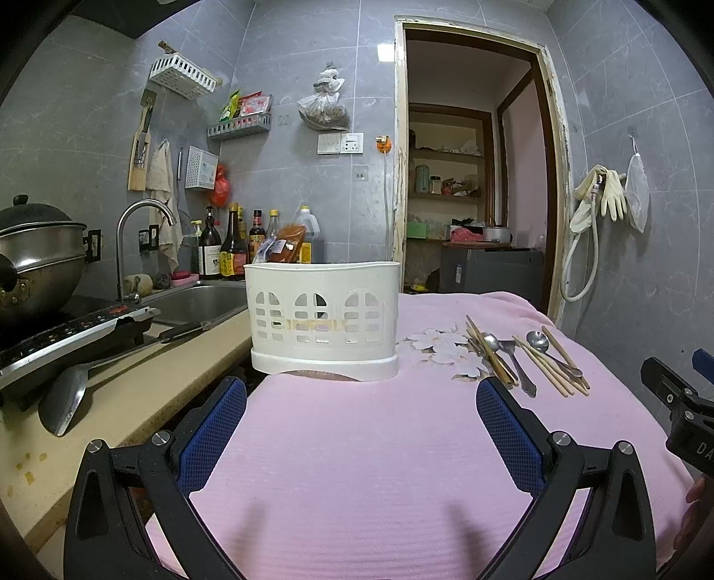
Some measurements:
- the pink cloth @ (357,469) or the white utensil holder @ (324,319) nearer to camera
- The pink cloth.
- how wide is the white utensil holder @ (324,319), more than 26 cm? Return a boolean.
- False
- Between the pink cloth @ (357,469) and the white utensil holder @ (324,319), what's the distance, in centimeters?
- 16.2 cm.
